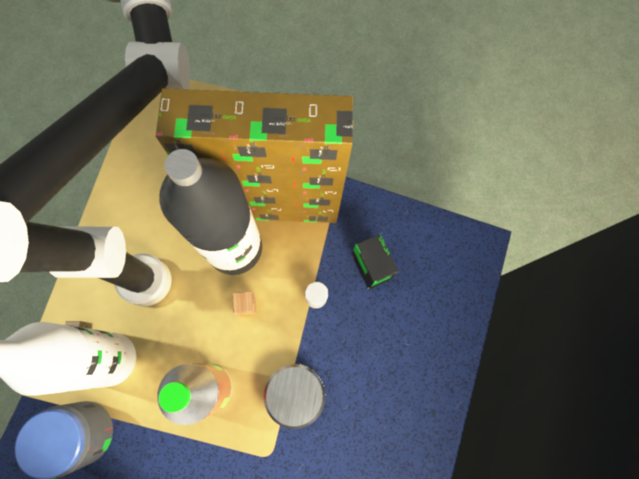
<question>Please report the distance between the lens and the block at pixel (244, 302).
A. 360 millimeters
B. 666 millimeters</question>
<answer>B.</answer>
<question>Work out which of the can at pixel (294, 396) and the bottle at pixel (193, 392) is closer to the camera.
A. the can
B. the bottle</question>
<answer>B.</answer>
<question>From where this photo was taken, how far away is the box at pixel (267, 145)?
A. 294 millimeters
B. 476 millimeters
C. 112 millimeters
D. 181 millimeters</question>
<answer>B.</answer>
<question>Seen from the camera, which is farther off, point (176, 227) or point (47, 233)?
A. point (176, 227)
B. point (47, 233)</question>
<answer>A.</answer>
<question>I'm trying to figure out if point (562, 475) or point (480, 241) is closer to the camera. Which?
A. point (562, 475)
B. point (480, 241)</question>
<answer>A.</answer>
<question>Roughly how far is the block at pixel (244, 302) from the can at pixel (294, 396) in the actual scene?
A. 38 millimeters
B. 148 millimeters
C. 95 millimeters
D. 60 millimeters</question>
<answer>B.</answer>
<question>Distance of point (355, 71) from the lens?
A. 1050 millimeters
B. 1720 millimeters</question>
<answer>B.</answer>
